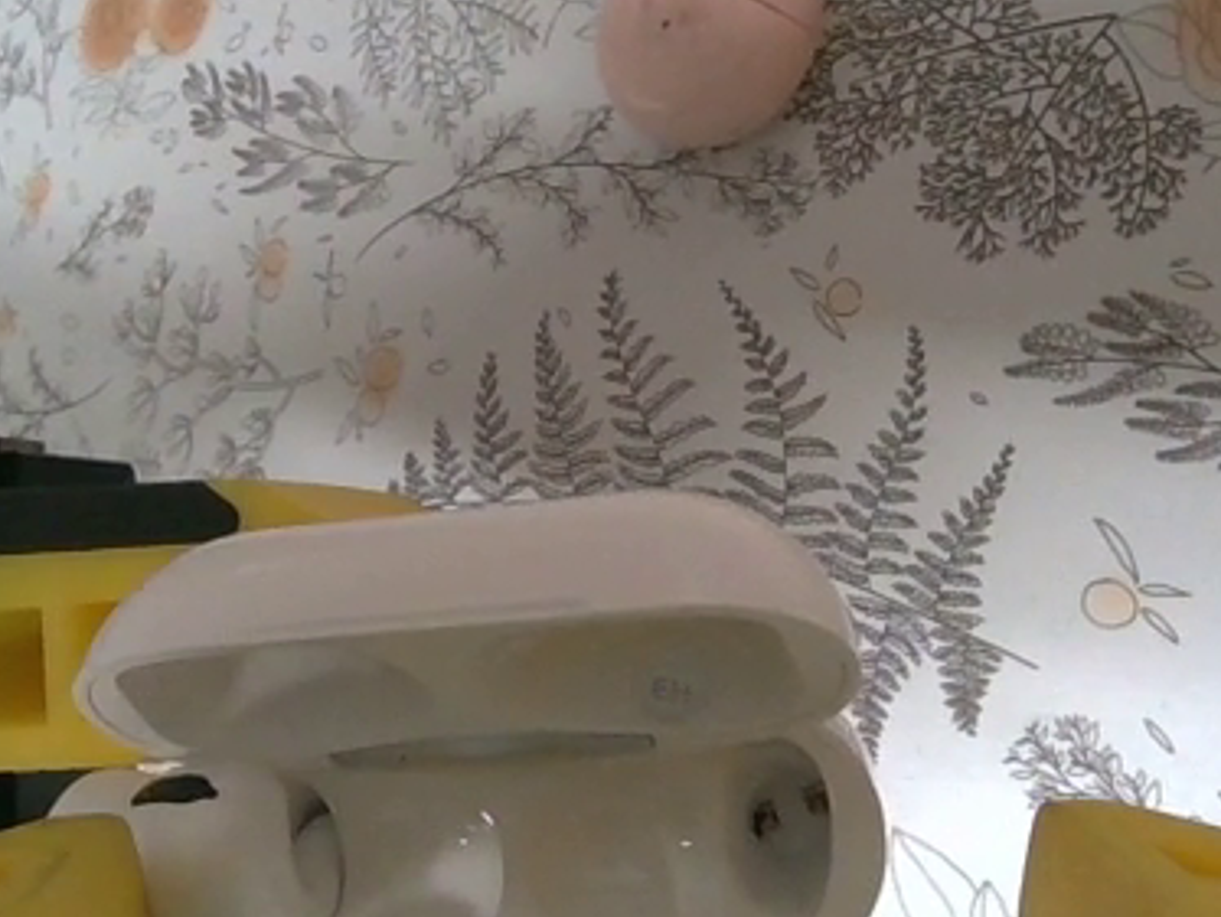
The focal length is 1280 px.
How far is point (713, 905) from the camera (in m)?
0.10
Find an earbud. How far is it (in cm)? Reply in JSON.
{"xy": [239, 876], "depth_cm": 9.8}
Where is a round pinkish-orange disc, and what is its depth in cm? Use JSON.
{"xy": [716, 27], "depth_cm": 24.7}
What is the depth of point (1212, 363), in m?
0.20
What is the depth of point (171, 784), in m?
0.10
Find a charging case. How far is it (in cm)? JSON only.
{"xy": [501, 644], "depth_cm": 9.0}
